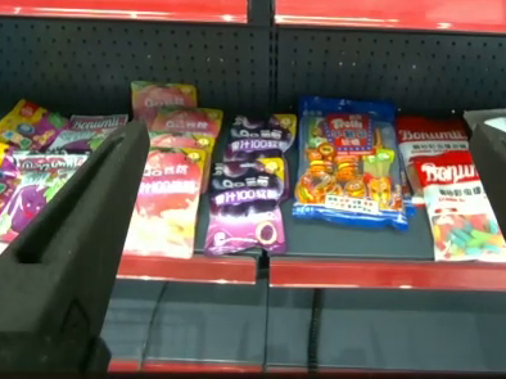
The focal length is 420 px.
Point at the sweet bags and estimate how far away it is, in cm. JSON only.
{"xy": [352, 167], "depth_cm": 61.7}
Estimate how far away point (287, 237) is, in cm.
57.2
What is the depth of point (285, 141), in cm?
66.1
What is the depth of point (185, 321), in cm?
81.7
